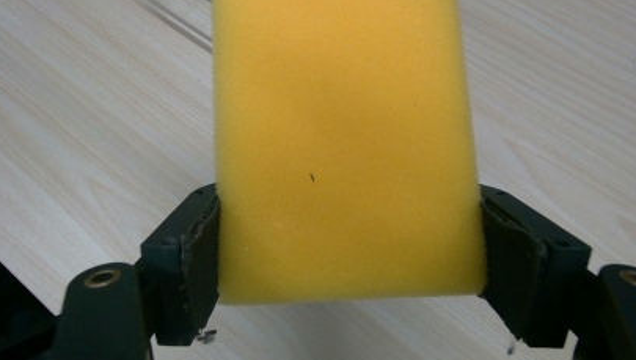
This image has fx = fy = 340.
From where the camera sits, does the pale wooden table at (79, 128) lie nearer than the yellow sponge at (341, 142)?
(A) No
(B) Yes
=> (A) No
Report the depth value at the spot at pixel (523, 135).
(A) 23.5 cm
(B) 11.3 cm
(C) 5.4 cm
=> (A) 23.5 cm
Looking at this photo, what's the depth of the spot at pixel (459, 283)?
(A) 35.3 cm
(B) 8.5 cm
(C) 17.3 cm
(D) 4.2 cm
=> (B) 8.5 cm
Given 4 cm, is the spot at pixel (261, 279) nearer the camera than that?
(A) No
(B) Yes
=> (A) No
Camera-to-spot at pixel (391, 82) range?
(A) 24.3 cm
(B) 14.7 cm
(C) 40.2 cm
(D) 8.9 cm
=> (D) 8.9 cm
